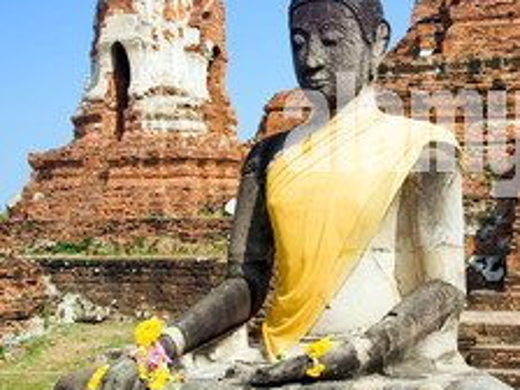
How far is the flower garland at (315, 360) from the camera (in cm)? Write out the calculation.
Opposite edges: (325, 338), (309, 377)
Real size ~ 17.0 cm
Size in pixels = sqrt((325 - 309)**2 + (377 - 338)**2) = 42 px
Focal length ~ 1010 px
Depth = focal length * real size / size in pixels = 1010 * 17.0 / 42 = 408.8 cm
